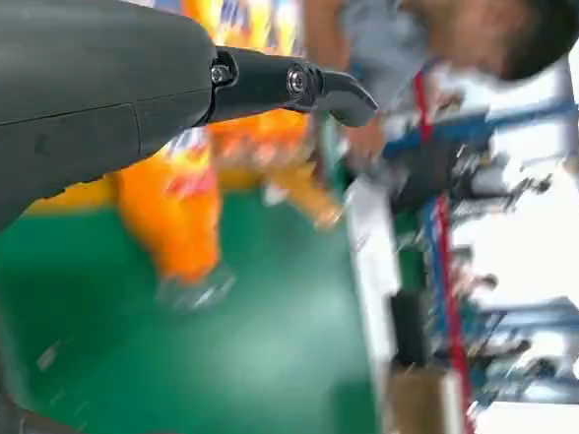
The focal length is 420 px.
Q: So is the surface at (282,39) further from the camera than 50 inches, would you say?
A: No.
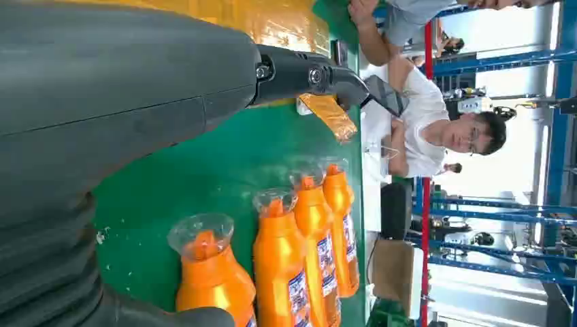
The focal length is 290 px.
Q: So is the surface at (265,286) further from the camera than 6.7 inches, would you say?
A: Yes.
